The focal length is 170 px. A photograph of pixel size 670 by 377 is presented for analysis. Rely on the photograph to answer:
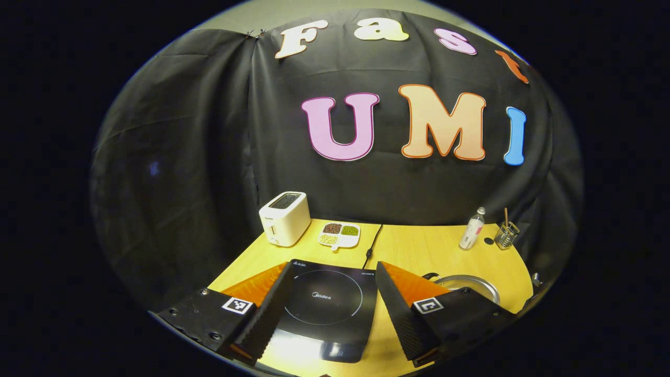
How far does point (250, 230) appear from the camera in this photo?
771mm

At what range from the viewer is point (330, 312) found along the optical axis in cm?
28.5

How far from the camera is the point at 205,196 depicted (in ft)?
1.68

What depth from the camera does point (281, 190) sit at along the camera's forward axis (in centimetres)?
74.6

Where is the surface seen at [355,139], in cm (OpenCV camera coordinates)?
(6.9, -22.2, 56.8)

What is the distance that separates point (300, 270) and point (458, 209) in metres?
0.64

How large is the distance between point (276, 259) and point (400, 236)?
0.46 m

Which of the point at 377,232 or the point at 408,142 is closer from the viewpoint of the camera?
the point at 408,142

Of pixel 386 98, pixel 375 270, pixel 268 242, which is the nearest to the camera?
pixel 375 270

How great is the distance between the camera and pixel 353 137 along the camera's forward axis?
1.869 feet

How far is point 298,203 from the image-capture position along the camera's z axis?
0.59 metres

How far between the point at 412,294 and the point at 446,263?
49.4 cm

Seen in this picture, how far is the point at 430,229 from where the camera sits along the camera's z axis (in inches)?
23.46

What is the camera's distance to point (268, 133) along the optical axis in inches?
25.90

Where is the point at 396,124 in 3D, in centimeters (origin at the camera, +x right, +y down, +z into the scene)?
(20.5, -26.8, 49.9)

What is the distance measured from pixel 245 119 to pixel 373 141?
616 mm

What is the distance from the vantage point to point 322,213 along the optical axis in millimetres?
731

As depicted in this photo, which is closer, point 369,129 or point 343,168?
point 369,129

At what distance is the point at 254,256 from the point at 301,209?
0.27m

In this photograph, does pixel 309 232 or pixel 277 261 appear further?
pixel 309 232

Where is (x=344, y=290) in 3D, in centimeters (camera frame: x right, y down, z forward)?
(1.9, 27.1, 34.9)

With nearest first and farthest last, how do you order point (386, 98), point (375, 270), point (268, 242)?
point (375, 270), point (386, 98), point (268, 242)

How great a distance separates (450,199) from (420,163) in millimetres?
214
